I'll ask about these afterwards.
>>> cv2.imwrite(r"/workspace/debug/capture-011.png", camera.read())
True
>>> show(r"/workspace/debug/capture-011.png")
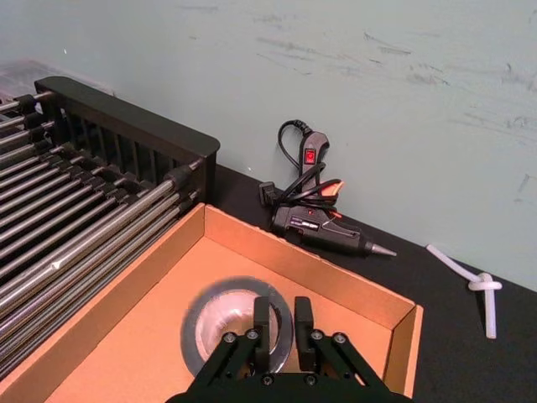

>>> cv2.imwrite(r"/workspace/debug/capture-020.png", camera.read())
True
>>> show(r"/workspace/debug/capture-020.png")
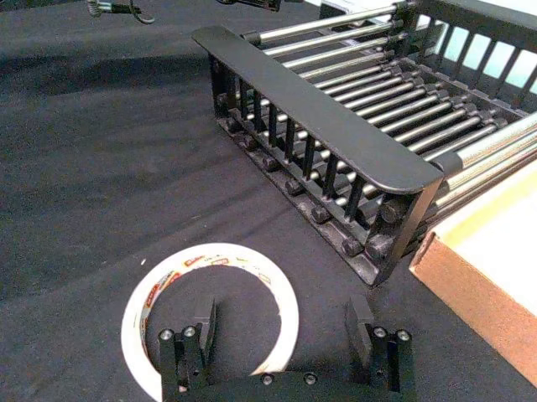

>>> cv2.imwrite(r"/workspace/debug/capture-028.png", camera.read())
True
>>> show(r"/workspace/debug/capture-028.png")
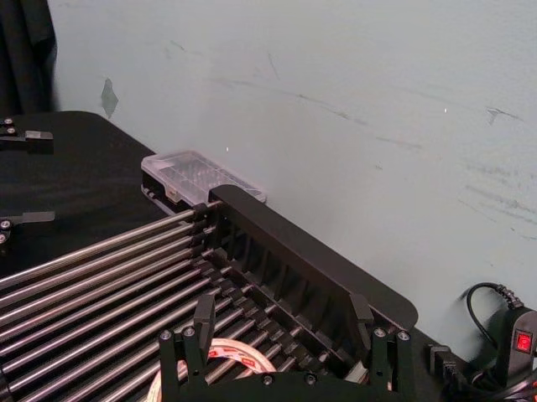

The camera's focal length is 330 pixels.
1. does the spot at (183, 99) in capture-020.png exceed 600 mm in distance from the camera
no
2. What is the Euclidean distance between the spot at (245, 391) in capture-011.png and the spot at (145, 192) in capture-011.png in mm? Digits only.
265
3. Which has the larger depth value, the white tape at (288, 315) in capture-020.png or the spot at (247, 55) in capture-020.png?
spot at (247, 55) in capture-020.png
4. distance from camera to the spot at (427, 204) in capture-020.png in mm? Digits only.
151
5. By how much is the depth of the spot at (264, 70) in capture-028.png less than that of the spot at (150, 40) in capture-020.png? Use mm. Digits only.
105
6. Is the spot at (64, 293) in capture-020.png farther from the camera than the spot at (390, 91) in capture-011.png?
no
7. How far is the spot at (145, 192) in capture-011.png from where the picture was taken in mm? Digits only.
339
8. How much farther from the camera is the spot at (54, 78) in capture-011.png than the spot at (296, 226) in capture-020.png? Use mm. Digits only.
112
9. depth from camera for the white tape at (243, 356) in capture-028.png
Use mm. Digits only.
255
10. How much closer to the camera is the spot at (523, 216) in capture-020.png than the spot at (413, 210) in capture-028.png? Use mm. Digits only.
65
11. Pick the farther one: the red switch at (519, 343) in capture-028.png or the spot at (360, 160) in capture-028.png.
spot at (360, 160) in capture-028.png
